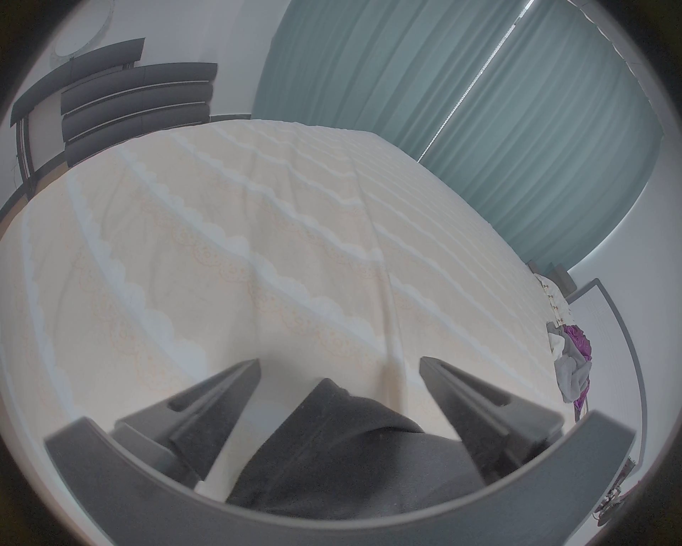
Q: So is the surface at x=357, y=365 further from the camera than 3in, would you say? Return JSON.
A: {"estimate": true}
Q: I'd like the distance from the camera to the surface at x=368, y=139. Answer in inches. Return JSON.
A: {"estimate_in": 27.0}
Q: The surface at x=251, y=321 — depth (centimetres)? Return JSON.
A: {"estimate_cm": 10.3}
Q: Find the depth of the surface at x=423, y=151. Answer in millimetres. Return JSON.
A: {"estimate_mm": 1073}
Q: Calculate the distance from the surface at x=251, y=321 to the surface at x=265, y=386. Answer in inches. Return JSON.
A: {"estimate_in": 1.5}
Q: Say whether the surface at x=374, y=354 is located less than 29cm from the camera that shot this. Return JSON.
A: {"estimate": true}
